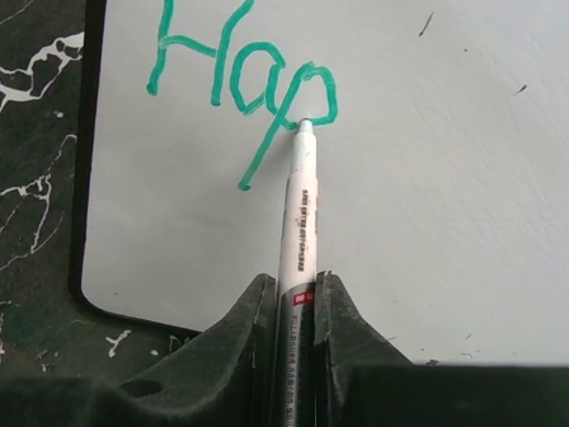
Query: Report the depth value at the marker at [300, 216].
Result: Its depth is about 15.6 cm.
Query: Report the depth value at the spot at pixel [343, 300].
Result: Its depth is about 12.6 cm.
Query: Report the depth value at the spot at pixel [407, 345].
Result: Its depth is about 27.2 cm.
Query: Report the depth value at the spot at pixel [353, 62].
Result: Its depth is about 17.4 cm.
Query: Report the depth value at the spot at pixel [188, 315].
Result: Its depth is about 26.9 cm.
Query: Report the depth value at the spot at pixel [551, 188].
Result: Its depth is about 19.9 cm.
